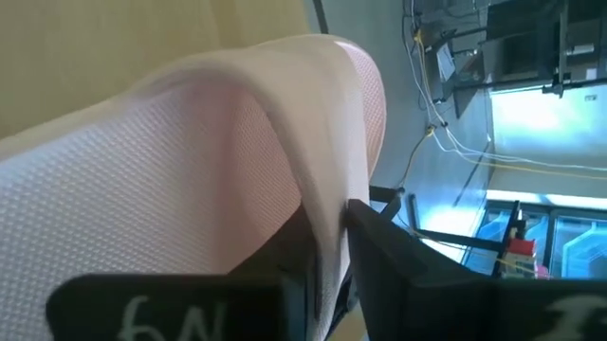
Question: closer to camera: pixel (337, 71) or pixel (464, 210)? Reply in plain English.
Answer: Pixel (337, 71), I think.

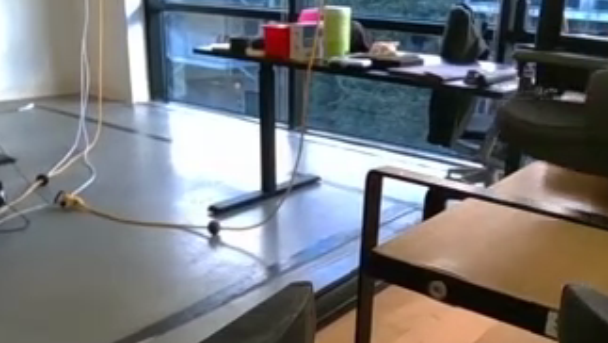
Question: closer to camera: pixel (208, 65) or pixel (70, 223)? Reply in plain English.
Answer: Pixel (70, 223), I think.

